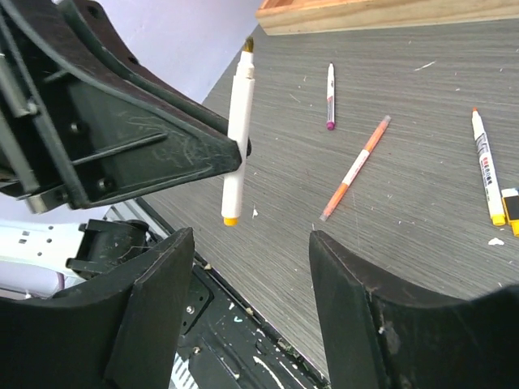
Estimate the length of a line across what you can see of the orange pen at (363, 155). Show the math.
True span ≈ 15.3 cm
Edge pixels: (322, 219), (389, 116)
Span in the image = √((389 − 322)² + (219 − 116)²) = 123 px
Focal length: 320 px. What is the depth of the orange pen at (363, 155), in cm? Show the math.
Depth = focal length × true span ÷ span in the image = 320 × 15.3 ÷ 123 = 39.8 cm
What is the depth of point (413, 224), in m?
0.324
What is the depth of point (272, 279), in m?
0.393
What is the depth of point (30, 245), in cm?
37.7
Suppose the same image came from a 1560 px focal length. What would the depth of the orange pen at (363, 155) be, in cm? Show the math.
Depth = focal length × true span ÷ span in the image = 1560 × 15.3 ÷ 123 = 194.0 cm
